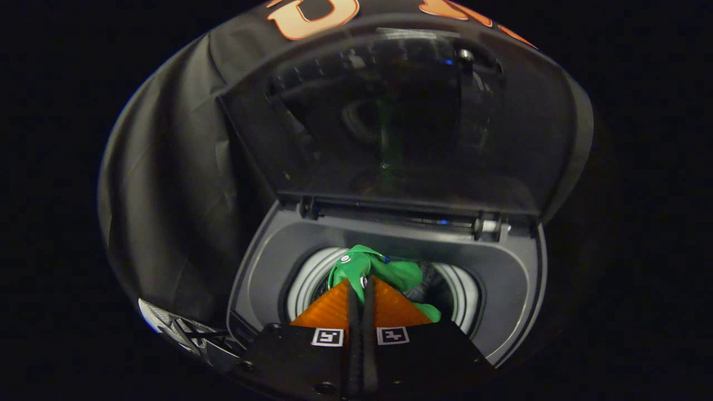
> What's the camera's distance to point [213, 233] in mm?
Estimated at 458mm.
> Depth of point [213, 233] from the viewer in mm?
Close to 460mm.
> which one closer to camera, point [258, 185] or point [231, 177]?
Looks like point [231, 177].
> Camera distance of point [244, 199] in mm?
Depth: 570mm.
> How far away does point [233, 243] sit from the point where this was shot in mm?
That's 532mm.
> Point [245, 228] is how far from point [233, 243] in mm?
Somewhere around 86mm.
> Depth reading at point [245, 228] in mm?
It's 585mm away.
